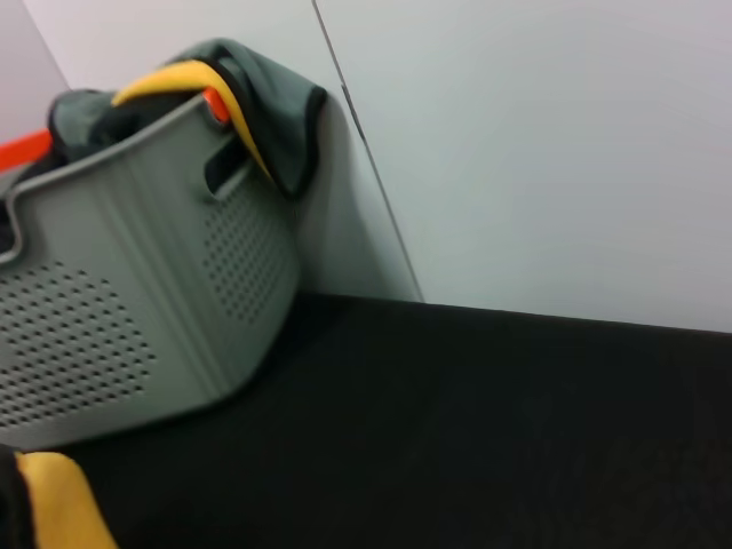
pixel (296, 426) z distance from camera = 43.6 cm.
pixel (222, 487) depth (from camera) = 40.5 cm.
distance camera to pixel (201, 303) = 46.3 cm.
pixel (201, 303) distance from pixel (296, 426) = 10.4 cm.
